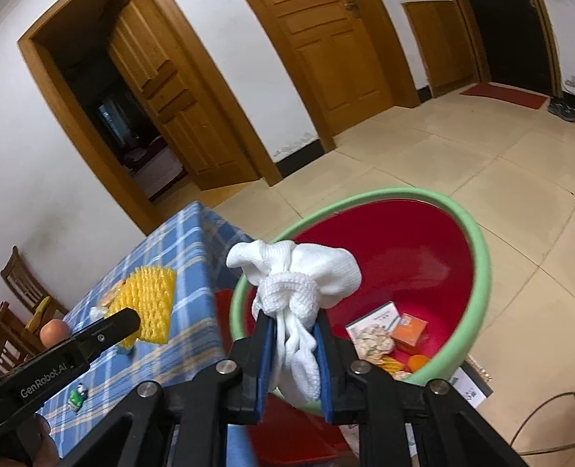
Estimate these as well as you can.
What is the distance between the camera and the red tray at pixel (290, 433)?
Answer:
That's 0.8 feet.
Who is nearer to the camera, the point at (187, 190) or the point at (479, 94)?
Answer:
The point at (479, 94), I think.
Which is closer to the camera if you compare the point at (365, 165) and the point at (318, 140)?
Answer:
Going with the point at (365, 165).
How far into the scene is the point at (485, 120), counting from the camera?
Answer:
Roughly 4.1 feet.
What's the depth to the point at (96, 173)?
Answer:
It's about 4.2 feet away.
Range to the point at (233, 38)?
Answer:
Roughly 4.0 feet from the viewpoint.
